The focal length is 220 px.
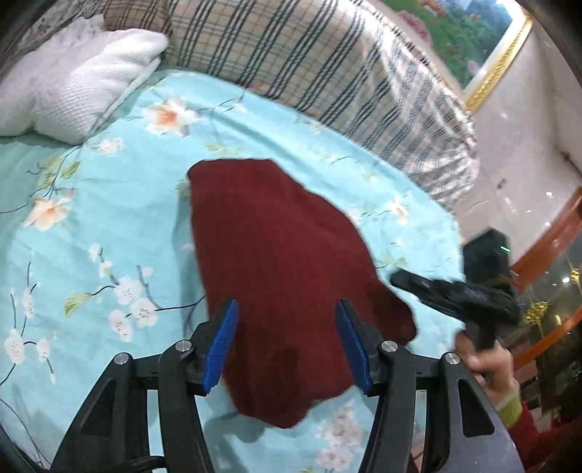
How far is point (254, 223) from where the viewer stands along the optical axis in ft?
0.62

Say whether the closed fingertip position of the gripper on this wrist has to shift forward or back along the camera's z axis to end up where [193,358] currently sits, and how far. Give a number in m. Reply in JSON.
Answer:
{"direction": "back", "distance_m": 0.060}

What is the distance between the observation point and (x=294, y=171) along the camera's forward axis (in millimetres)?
400

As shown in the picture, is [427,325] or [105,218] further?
[427,325]

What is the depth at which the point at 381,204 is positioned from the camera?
536mm

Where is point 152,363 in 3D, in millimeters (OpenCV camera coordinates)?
(-52, 46, 67)

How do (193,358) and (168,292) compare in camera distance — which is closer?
(193,358)

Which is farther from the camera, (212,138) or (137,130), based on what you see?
(212,138)

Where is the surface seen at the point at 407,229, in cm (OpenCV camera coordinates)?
(32.4, -4.1, 54.0)

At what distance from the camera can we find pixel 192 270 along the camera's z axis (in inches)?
7.88

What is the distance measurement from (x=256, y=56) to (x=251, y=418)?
60.1cm

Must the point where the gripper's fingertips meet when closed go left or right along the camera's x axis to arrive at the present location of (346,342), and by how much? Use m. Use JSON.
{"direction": "right", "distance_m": 0.028}

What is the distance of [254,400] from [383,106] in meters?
0.67

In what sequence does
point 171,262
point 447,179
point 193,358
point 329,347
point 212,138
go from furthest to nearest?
point 447,179, point 212,138, point 171,262, point 329,347, point 193,358

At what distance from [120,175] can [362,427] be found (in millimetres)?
395

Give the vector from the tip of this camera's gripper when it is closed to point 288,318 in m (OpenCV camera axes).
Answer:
(0.002, 0.018, 0.025)

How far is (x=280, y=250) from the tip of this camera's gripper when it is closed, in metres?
0.06

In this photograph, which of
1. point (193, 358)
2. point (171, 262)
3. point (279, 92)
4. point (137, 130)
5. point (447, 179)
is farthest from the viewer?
point (447, 179)

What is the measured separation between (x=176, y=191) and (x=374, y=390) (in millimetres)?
266

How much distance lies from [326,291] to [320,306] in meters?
0.02

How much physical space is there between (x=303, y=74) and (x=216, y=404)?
1.971 feet

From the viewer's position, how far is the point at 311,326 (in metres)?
0.16

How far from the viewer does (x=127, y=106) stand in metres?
0.26

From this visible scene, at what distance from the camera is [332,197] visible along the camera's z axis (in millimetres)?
440

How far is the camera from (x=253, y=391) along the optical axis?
126 mm

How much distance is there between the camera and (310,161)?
44.1 centimetres

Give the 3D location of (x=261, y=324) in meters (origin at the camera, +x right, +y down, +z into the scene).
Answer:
(-0.017, 0.056, 0.148)
